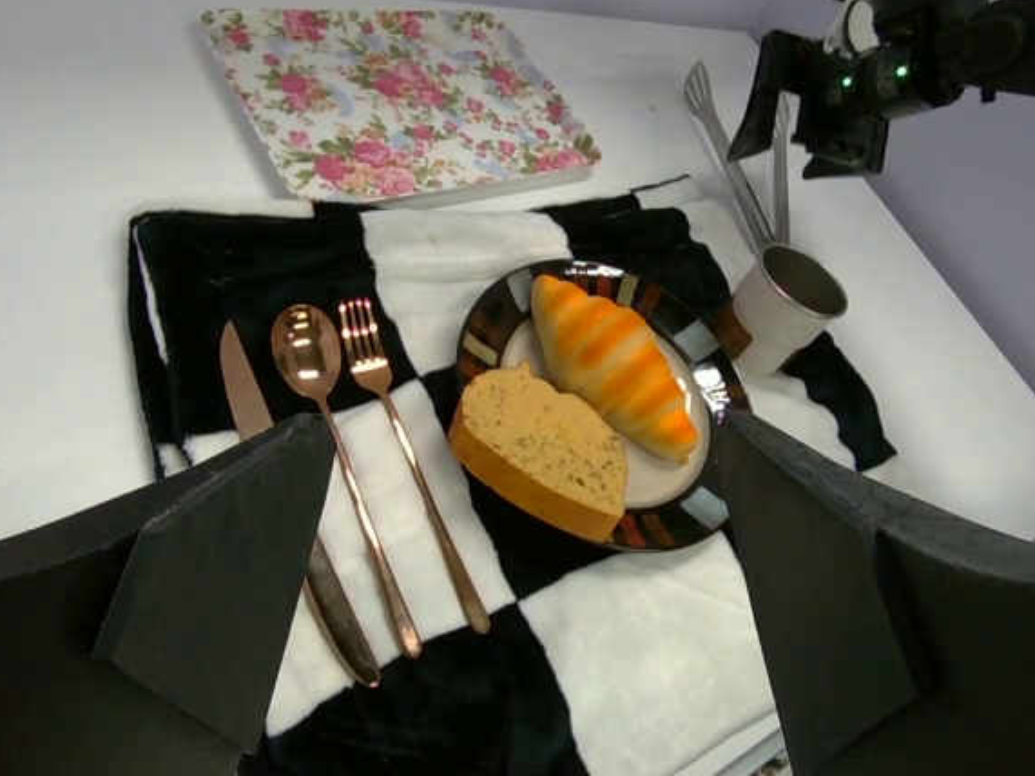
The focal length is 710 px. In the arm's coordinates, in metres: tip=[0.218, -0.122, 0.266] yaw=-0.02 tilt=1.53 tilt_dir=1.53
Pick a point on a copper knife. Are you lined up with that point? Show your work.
Copper knife: pixel (338, 615)
Spot straight below the gripper: (336, 677)
Gap right in the picture ≈ -0.005 m
Gap up in the picture ≈ 0.029 m
Picture right, in the arm's axes = (cos(yaw), sin(yaw)) = (cos(-0.02), sin(-0.02)) = (1.000, -0.020)
Picture up, in the arm's axes = (-sin(yaw), cos(yaw)) = (0.020, 1.000)
Move = gap right × picture right + gap up × picture up = -0.005 × (1.000, -0.020) + 0.029 × (0.020, 1.000) = (-0.004, 0.029) m
Target = tip + move = (0.218, -0.122) + (-0.004, 0.029) = (0.214, -0.093) m
Distance to move = √((-0.004)² + 0.029²) = 0.029 m
Lined up (within 0.02 m)? 0.029 ≥ 0.02, so no
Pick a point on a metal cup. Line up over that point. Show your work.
Metal cup: pixel (789, 305)
Spot straight below the gripper: (336, 677)
Gap right in the picture ≈ 0.266 m
Gap up in the picture ≈ 0.255 m
Picture right, in the arm's axes = (cos(yaw), sin(yaw)) = (cos(-0.02), sin(-0.02)) = (1.000, -0.020)
Picture up, in the arm's axes = (-sin(yaw), cos(yaw)) = (0.020, 1.000)
Move = gap right × picture right + gap up × picture up = 0.266 × (1.000, -0.020) + 0.255 × (0.020, 1.000) = (0.271, 0.250) m
Target = tip + move = (0.218, -0.122) + (0.271, 0.250) = (0.489, 0.128) m
Distance to move = √(0.271² + 0.250²) = 0.369 m
Lined up to begin with (within 0.02 m)? 0.369 ≥ 0.02, so no
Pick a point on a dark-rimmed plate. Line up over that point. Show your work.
Dark-rimmed plate: pixel (686, 523)
Spot straight below the gripper: (336, 677)
Gap right in the picture ≈ 0.198 m
Gap up in the picture ≈ 0.104 m
Picture right, in the arm's axes = (cos(yaw), sin(yaw)) = (cos(-0.02), sin(-0.02)) = (1.000, -0.020)
Picture up, in the arm's axes = (-sin(yaw), cos(yaw)) = (0.020, 1.000)
Move = gap right × picture right + gap up × picture up = 0.198 × (1.000, -0.020) + 0.104 × (0.020, 1.000) = (0.200, 0.100) m
Target = tip + move = (0.218, -0.122) + (0.200, 0.100) = (0.418, -0.022) m
Distance to move = √(0.200² + 0.100²) = 0.224 m
Lined up to begin with (within 0.02 m)? 0.224 ≥ 0.02, so no
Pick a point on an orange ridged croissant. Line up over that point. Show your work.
Orange ridged croissant: pixel (611, 365)
Spot straight below the gripper: (336, 677)
Gap right in the picture ≈ 0.134 m
Gap up in the picture ≈ 0.188 m
Picture right, in the arm's axes = (cos(yaw), sin(yaw)) = (cos(-0.02), sin(-0.02)) = (1.000, -0.020)
Picture up, in the arm's axes = (-sin(yaw), cos(yaw)) = (0.020, 1.000)
Move = gap right × picture right + gap up × picture up = 0.134 × (1.000, -0.020) + 0.188 × (0.020, 1.000) = (0.138, 0.185) m
Target = tip + move = (0.218, -0.122) + (0.138, 0.185) = (0.356, 0.063) m
Distance to move = √(0.138² + 0.185²) = 0.231 m
Lined up to begin with (within 0.02 m)? 0.231 ≥ 0.02, so no
